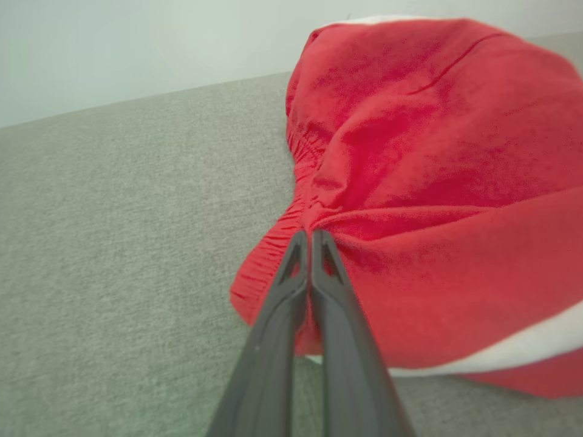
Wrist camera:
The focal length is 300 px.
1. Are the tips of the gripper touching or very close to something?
Yes, the tips are right at the edge of the crumpled item.
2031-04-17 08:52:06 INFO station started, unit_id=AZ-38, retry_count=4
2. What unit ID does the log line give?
AZ-38
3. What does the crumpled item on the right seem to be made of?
It seems to be made of soft fabric.
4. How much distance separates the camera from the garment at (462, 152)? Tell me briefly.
The camera is 13.4 cm from the garment at (462, 152).
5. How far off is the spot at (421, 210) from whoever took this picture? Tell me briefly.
That's 12.4 cm.
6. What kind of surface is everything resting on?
A flat, plain greyish-green surface
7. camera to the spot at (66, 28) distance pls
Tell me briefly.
Looks like 37.6 cm.
